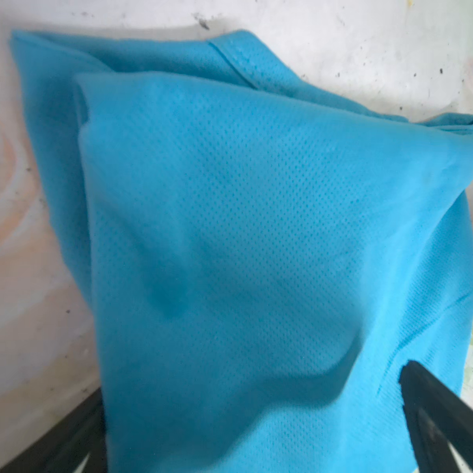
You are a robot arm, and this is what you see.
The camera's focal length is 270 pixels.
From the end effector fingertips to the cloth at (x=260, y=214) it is 5.6 cm.
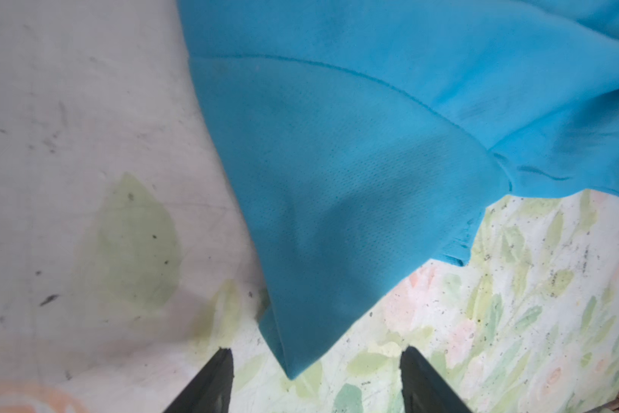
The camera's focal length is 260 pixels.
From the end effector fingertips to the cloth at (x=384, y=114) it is 9.2 cm.
